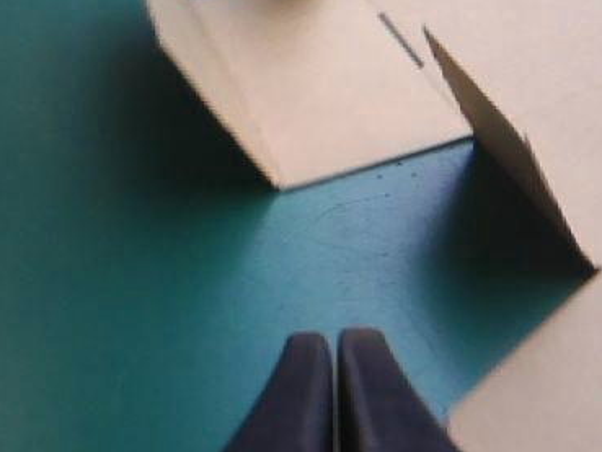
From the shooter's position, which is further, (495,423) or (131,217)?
(131,217)

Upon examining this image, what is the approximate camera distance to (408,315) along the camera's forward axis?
0.330 meters

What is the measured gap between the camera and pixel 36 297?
344mm

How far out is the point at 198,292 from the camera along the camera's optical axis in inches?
13.48

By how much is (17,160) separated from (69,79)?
7.1 cm

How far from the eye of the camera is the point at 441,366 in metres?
0.312

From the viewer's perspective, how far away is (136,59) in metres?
0.467

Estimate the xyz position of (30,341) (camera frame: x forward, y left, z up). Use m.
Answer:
(0.328, 0.107, -0.046)

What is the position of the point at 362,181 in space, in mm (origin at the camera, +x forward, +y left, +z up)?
(388, -30, 21)

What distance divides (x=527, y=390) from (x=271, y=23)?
0.285 metres

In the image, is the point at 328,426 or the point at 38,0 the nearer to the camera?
the point at 328,426

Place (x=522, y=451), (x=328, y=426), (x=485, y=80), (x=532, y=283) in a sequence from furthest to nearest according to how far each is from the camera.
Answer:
1. (x=485, y=80)
2. (x=532, y=283)
3. (x=522, y=451)
4. (x=328, y=426)

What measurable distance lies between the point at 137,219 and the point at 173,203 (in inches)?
0.72

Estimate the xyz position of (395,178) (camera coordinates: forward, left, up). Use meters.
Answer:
(0.389, -0.046, 0.023)

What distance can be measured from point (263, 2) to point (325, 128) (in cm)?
13.5

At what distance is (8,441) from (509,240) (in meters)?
0.217

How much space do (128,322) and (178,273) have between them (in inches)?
1.22

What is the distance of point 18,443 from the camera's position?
0.297 meters

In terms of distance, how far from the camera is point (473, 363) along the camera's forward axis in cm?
31.3

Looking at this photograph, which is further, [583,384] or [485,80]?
[485,80]

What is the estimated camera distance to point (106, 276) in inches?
13.81

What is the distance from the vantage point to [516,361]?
1.024 ft

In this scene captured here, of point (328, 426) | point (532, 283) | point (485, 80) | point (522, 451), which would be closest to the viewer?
point (328, 426)
